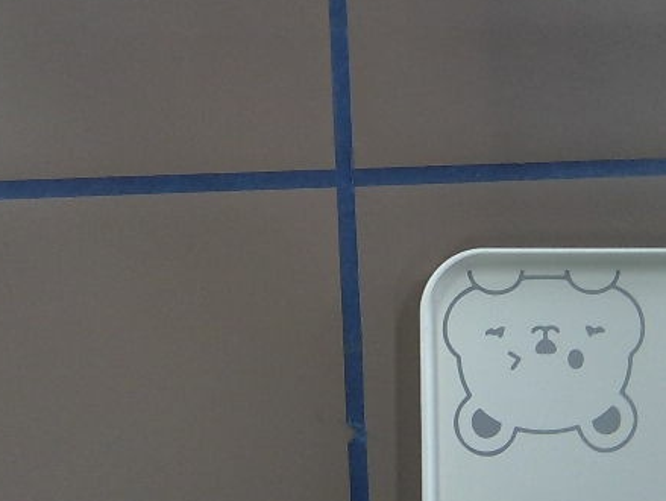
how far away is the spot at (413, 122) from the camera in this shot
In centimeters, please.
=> About 39.1 cm.
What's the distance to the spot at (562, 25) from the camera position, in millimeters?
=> Close to 401 mm.
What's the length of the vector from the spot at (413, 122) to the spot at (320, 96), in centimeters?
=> Around 5.3 cm.
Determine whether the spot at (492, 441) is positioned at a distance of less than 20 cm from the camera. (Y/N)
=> N
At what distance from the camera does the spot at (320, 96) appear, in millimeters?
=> That's 386 mm.
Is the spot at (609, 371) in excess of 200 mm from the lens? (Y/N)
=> Y
